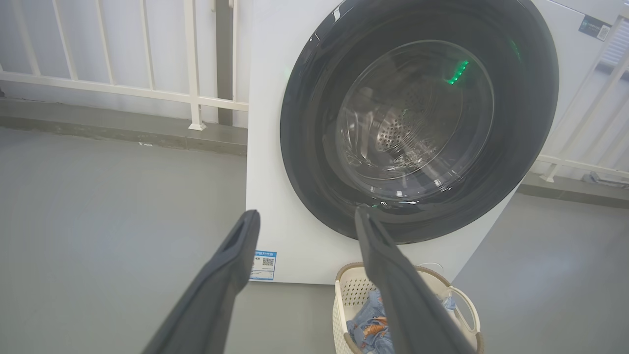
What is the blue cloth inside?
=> The basket
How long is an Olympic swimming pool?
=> An Olympic swimming pool is 50 metres long.
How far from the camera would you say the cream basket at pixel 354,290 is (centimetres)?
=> 59.1 centimeters, roughly.
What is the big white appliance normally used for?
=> Washing clothes
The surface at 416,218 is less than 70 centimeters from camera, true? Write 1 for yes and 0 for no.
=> 1
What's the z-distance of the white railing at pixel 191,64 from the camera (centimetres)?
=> Close to 100.3 centimeters.
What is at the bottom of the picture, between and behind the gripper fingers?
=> A cream basket
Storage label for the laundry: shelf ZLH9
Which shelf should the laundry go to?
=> The laundry should go to shelf ZLH9.
